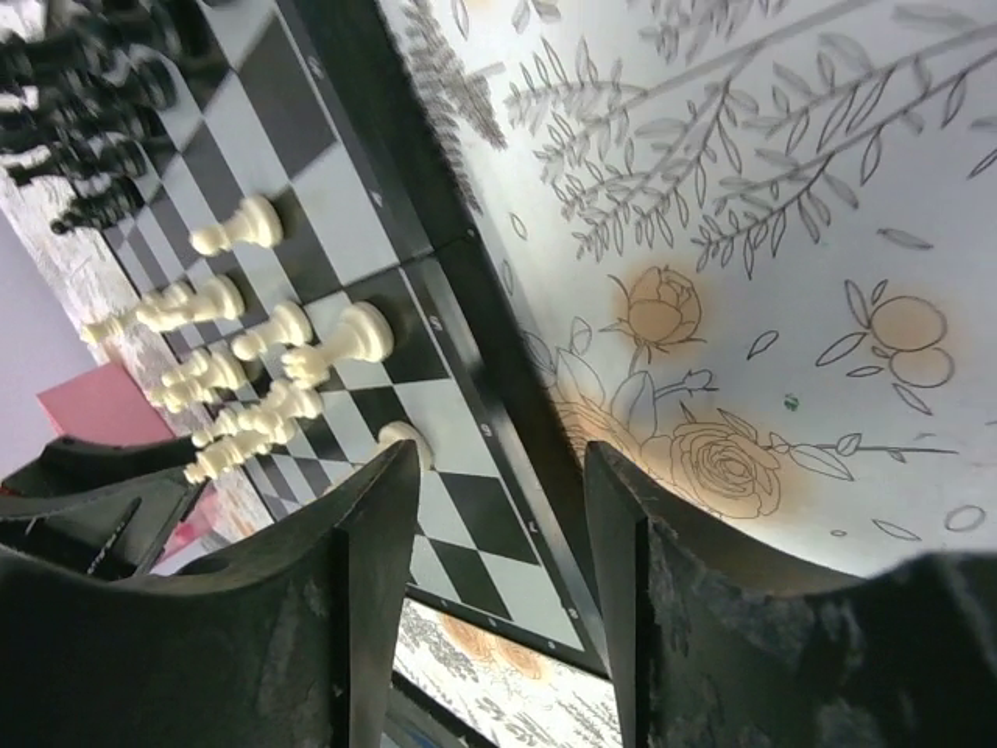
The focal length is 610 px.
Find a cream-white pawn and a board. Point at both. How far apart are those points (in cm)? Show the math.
Cream-white pawn: pixel (362, 335), depth ~ 17.1 cm
Board: pixel (251, 128), depth ~ 17.0 cm
Offset across the image ~ 6.6 cm
Depth offset = 17.1 - 17.0 = 0.1 cm
Total distance = sqrt(offset across the image**2 + depth offset**2) = sqrt(6.6**2 + 0.1**2) = 6.6 cm
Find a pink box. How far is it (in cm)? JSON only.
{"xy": [98, 405], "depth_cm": 55.8}
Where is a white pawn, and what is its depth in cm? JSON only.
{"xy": [288, 328], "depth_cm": 20.5}
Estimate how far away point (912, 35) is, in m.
0.08
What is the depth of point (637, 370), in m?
0.14
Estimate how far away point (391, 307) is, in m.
0.17
